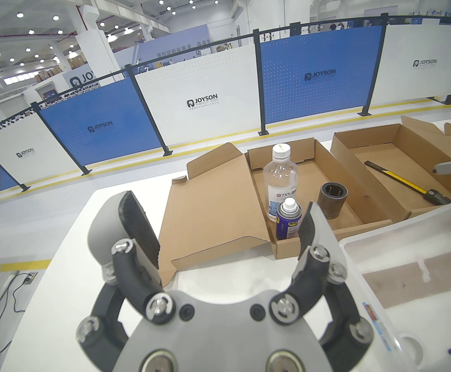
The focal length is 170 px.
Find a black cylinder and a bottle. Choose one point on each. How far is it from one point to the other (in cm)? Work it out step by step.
Black cylinder: pixel (332, 195), depth ≈ 36.0 cm
Bottle: pixel (279, 173), depth ≈ 30.8 cm
Offset across the image ≈ 14.0 cm
Depth offset = 36.0 - 30.8 = 5.2 cm
Straight-line distance = √(offset across the image² + depth offset²) = √(14.0² + 5.2²) = 14.9 cm
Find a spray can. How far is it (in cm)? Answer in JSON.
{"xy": [289, 211], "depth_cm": 29.3}
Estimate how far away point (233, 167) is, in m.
0.495
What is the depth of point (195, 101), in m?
2.149
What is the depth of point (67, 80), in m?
2.121
